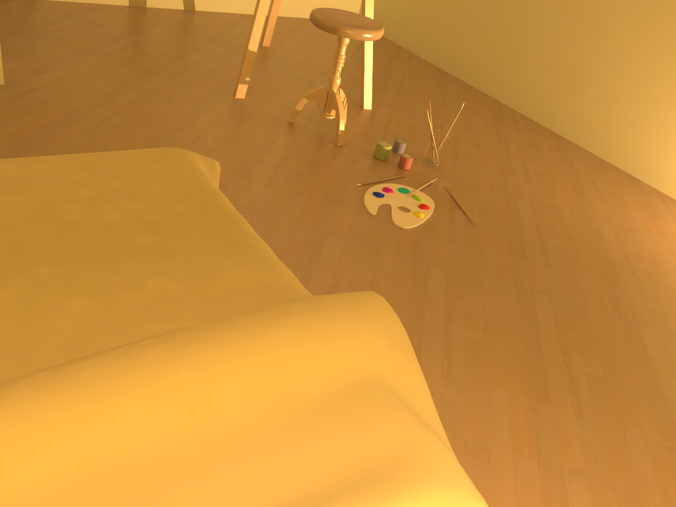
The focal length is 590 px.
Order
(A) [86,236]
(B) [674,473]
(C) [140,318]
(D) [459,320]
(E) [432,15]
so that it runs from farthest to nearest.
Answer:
(E) [432,15]
(D) [459,320]
(B) [674,473]
(A) [86,236]
(C) [140,318]

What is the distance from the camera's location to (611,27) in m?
3.37

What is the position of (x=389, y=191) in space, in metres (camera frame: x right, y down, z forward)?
(0.22, -0.27, 2.54)

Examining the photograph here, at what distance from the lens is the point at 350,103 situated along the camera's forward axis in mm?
3393

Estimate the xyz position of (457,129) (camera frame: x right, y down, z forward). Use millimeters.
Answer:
(702, -729, 3428)

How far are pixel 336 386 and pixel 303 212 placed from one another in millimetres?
1342

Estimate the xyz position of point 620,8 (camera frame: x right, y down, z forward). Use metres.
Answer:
(1.60, -1.39, 3.32)

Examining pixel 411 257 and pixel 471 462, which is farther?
pixel 411 257

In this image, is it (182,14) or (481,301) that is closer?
(481,301)

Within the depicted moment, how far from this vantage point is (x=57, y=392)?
0.77 meters

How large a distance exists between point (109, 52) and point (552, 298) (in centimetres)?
264

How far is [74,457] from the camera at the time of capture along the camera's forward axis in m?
0.75

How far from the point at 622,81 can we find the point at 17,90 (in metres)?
3.17

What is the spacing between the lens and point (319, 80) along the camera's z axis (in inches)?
142

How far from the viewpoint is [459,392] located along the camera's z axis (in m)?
1.64

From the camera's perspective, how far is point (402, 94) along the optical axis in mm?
3736

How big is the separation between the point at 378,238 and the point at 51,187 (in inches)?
48.5

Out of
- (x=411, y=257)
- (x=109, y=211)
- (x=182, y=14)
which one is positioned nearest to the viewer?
(x=109, y=211)

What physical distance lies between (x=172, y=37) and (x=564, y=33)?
8.00ft

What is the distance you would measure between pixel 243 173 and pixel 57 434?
176 cm

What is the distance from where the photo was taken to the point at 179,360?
861mm

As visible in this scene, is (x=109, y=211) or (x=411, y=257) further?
(x=411, y=257)

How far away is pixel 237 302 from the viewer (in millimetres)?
1095
